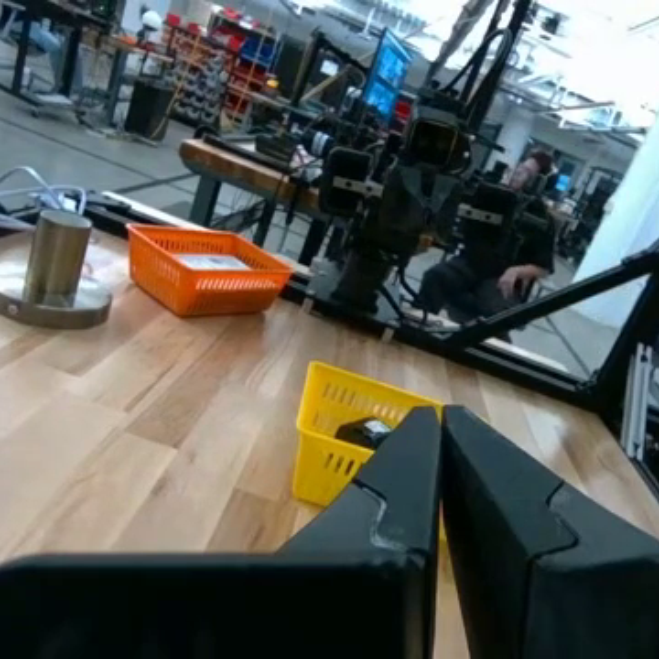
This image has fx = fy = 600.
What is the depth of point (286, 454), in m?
0.450
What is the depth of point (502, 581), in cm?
6.8
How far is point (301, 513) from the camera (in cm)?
39.2
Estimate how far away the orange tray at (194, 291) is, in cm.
63.5
